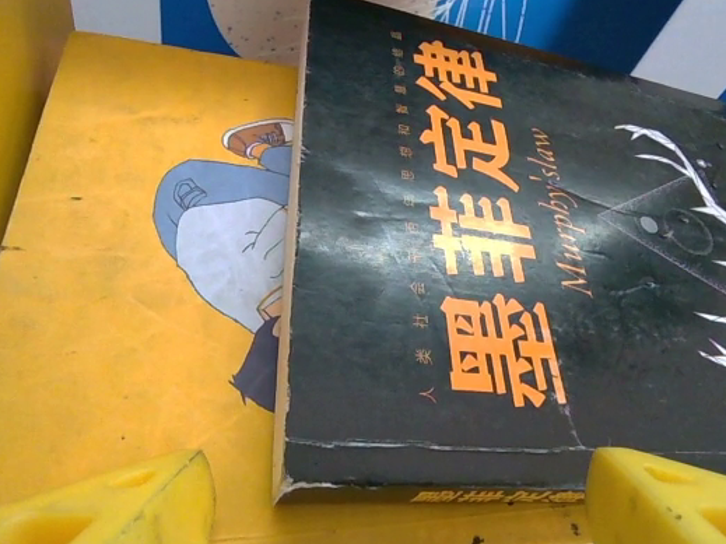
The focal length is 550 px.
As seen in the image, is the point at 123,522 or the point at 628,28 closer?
the point at 123,522

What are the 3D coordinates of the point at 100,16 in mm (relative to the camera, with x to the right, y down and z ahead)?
(-184, -179, 391)

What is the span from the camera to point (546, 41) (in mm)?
467

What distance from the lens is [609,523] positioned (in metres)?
0.083

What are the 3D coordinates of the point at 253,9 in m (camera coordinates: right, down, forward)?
(-0.079, -0.192, 0.403)

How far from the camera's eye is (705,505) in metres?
0.067

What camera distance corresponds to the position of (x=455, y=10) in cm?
42.9

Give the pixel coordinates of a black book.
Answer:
(530, 259)

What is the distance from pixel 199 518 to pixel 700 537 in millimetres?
72

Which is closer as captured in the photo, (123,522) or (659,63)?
(123,522)

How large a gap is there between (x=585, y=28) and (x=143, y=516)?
1.667 ft

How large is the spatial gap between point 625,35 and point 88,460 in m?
0.525

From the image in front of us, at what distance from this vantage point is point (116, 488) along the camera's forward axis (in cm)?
7.8

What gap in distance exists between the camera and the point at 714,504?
67 millimetres

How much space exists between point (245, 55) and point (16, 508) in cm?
41.4

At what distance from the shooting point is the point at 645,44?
0.483m

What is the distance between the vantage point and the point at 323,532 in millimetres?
108

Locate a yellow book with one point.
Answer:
[111, 343]

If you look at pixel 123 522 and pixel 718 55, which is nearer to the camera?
pixel 123 522
